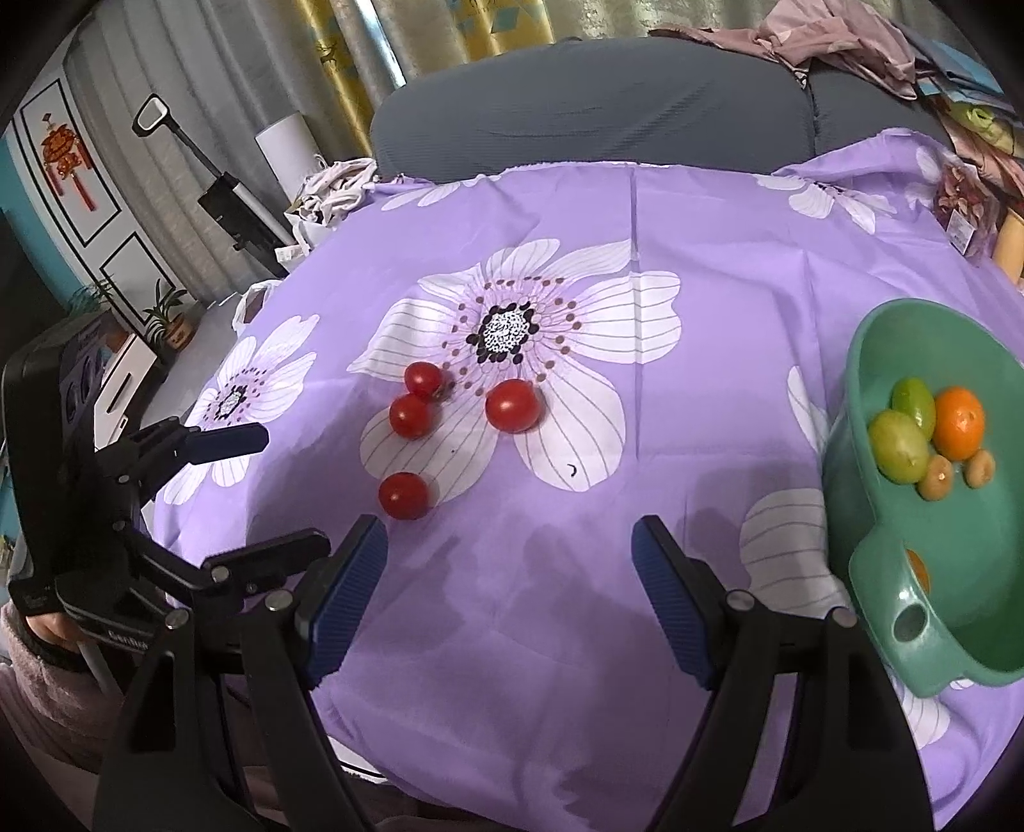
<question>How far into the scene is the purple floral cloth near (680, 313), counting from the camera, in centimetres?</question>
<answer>22.8cm from the camera.</answer>
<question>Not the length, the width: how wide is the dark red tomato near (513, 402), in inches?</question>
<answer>It measures about 1.3in.</answer>
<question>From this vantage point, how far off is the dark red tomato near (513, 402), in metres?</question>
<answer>Approximately 0.223m.</answer>
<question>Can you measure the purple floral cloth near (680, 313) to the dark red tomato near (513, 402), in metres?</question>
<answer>Close to 0.121m.</answer>
